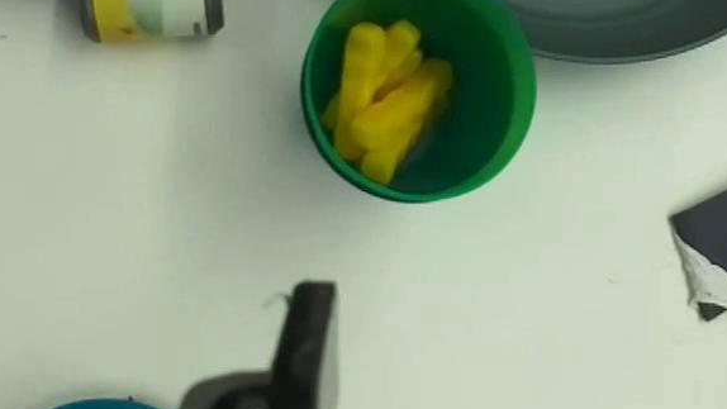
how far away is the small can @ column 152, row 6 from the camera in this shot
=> 36.0 cm
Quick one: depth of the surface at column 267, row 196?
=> 38.9 cm
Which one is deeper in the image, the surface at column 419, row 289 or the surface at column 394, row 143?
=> the surface at column 419, row 289
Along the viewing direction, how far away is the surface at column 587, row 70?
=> 41.0 cm
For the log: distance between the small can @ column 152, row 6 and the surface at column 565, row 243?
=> 20.0 cm
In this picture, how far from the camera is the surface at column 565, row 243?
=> 40.7 cm
